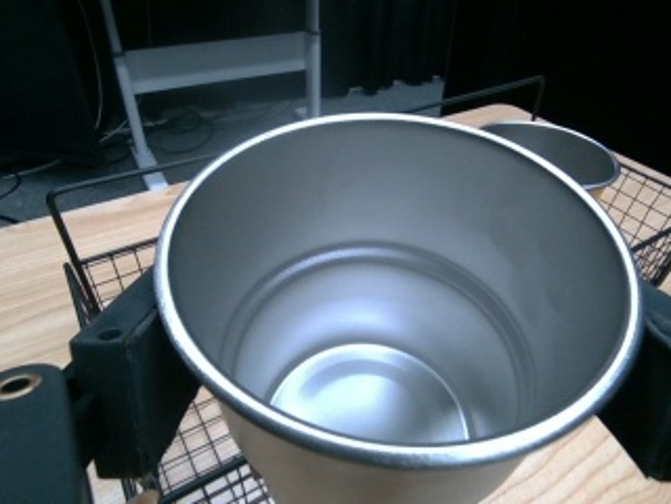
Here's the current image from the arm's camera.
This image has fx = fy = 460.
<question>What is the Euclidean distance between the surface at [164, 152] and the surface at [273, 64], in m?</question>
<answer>0.55 m</answer>
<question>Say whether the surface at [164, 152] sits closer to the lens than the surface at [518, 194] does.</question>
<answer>no</answer>
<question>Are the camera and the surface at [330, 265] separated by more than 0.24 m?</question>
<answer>no</answer>
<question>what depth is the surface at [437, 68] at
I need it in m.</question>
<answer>2.41 m</answer>
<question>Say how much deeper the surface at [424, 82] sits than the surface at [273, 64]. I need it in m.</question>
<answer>0.65 m</answer>
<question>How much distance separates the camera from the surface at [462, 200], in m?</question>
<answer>0.10 m</answer>
